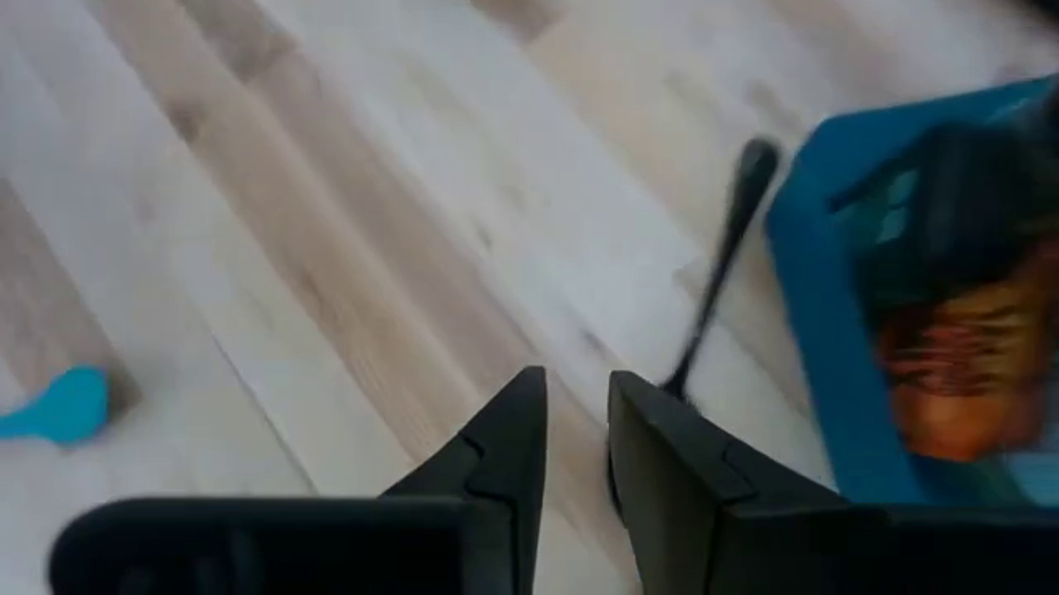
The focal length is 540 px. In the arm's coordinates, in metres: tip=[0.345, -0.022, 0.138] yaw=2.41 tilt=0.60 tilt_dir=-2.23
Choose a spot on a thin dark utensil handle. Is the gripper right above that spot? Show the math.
Thin dark utensil handle: at (758, 159)
Spot straight below the gripper: (566, 414)
Offset right in the picture ≈ 0.100 m
Offset up in the picture ≈ 0.129 m
Picture right, in the arm's axes = (cos(yaw), sin(yaw)) = (cos(2.41), sin(2.41)) = (-0.744, 0.668)
Picture up, in the arm's axes = (-sin(yaw), cos(yaw)) = (-0.668, -0.744)
Move = offset right * picture right + offset up * picture up = 0.100 * (-0.744, 0.668) + 0.129 * (-0.668, -0.744) = (-0.161, -0.029) m
Target = tip + move = (0.345, -0.022) + (-0.161, -0.029) = (0.184, -0.051) m
Distance to move = sqrt((-0.161)^2 + (-0.029)^2) = 0.164 m
Lined up (within 0.02 m)? 0.164 >= 0.02, so no
